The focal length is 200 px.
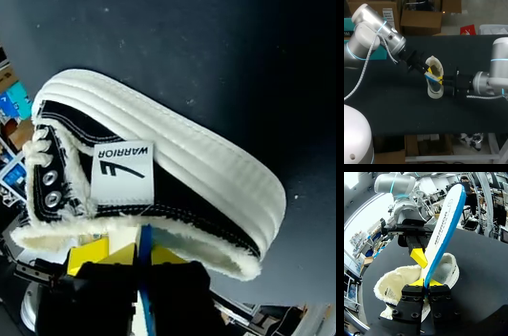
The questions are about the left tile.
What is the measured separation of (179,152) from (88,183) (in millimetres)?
53

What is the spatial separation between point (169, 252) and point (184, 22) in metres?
0.11

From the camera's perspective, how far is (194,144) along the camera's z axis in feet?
0.35

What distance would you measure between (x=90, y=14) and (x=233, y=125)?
11.2cm

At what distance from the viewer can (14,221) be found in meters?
3.47

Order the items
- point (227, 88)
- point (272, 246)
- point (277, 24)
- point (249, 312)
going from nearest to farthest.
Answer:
point (277, 24) → point (227, 88) → point (272, 246) → point (249, 312)

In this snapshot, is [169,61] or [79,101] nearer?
[169,61]

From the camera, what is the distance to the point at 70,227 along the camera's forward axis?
9.0 centimetres

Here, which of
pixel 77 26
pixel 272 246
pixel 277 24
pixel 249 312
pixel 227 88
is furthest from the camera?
pixel 249 312

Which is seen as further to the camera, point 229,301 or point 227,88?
point 229,301

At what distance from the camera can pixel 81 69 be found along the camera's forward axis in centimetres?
15.0

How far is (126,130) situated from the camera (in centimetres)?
11.4

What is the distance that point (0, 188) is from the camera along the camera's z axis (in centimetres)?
250.4

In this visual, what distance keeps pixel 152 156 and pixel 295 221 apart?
0.11 meters

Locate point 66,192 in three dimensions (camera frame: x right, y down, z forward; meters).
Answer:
(-0.058, 0.014, 0.104)

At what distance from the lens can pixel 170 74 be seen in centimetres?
10.2

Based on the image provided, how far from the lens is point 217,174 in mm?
99

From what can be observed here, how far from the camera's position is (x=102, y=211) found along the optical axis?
0.10 m

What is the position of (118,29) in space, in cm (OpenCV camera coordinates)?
(-2.6, -8.1, 9.4)

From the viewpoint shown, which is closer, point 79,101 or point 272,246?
point 79,101

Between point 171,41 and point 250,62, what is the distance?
1.56 inches

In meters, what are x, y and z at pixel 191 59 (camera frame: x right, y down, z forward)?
(0.013, -0.052, 0.086)
